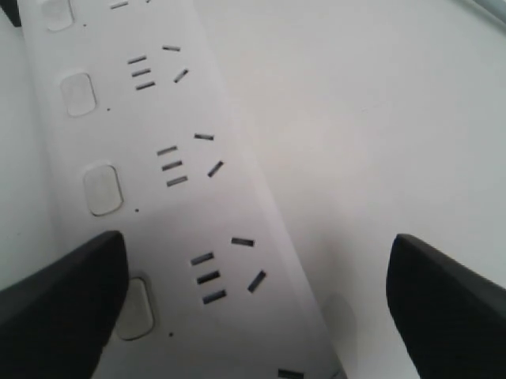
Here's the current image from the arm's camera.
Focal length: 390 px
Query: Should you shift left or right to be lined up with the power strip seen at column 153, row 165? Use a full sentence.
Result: From the hand's current position, the power strip seen at column 153, row 165 is to the left.
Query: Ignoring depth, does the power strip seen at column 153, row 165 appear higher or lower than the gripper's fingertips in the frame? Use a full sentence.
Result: In the frame, the power strip seen at column 153, row 165 appears higher than the gripper's fingertips.
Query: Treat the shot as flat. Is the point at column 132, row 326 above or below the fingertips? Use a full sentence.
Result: In the shot, the point at column 132, row 326 is below the fingertips.
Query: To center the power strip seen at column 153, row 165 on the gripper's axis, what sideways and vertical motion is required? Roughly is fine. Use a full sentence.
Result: The sideways and vertical offset from the gripper's axis to the power strip seen at column 153, row 165 is 3 centimeters left and 3 centimeters up.
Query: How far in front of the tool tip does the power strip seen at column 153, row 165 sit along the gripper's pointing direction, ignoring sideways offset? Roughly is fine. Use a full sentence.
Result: Projected onto the approach axis, the distance from the fingertips to the power strip seen at column 153, row 165 comes to 2 centimeters.
